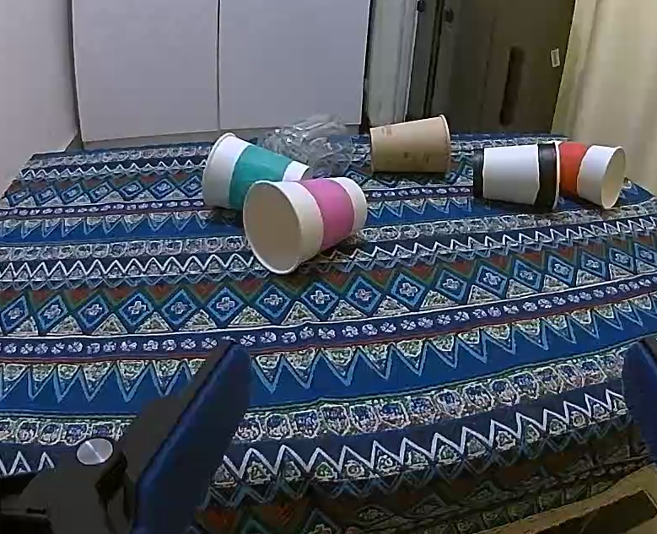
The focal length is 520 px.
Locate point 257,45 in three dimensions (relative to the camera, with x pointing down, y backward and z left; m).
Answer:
(-0.707, -1.593, 0.255)

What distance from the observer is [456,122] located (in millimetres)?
1330

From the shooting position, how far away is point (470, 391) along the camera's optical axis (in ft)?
1.065

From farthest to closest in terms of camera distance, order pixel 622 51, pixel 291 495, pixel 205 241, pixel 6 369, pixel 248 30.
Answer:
pixel 248 30
pixel 622 51
pixel 205 241
pixel 6 369
pixel 291 495

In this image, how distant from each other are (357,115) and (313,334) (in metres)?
1.543

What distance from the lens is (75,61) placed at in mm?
1493

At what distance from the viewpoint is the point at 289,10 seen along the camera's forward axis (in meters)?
1.541

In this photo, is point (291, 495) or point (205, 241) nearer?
point (291, 495)

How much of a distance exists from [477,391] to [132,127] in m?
1.642

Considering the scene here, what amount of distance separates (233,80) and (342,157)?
3.998ft

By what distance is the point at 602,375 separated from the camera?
1.074 ft

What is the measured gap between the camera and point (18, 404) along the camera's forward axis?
30.2 cm

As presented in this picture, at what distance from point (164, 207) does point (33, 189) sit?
189 millimetres

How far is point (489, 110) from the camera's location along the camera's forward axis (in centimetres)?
130.5

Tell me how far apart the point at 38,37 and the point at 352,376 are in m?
1.413

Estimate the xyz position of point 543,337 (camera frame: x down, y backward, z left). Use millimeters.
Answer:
(56, -367, -159)

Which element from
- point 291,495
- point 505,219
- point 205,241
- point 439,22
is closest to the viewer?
point 291,495

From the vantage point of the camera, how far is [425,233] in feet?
1.611

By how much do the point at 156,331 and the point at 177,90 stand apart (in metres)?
1.453

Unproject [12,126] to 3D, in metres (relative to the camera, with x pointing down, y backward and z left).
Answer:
(-0.315, -1.119, 0.826)

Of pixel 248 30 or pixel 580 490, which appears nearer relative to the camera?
pixel 580 490

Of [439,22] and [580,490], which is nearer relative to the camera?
[580,490]

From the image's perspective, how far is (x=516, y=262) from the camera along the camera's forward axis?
449mm
